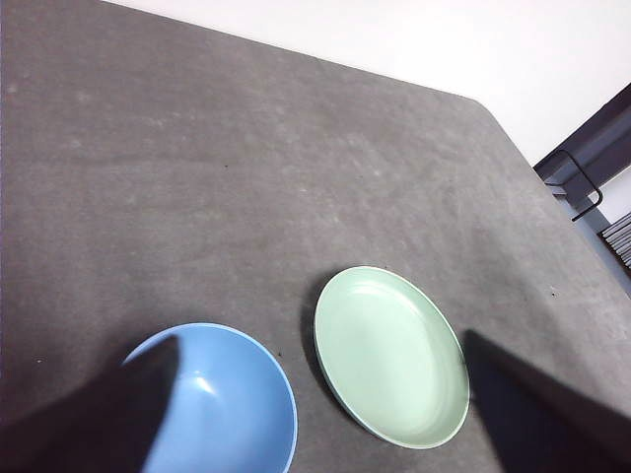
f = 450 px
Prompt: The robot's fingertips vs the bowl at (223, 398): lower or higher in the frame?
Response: higher

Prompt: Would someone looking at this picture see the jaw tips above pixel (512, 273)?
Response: no

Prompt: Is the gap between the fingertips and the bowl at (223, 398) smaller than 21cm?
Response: no

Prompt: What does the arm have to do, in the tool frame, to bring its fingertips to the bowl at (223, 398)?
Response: left by 8.2cm, down by 17.9cm, forward by 19.0cm

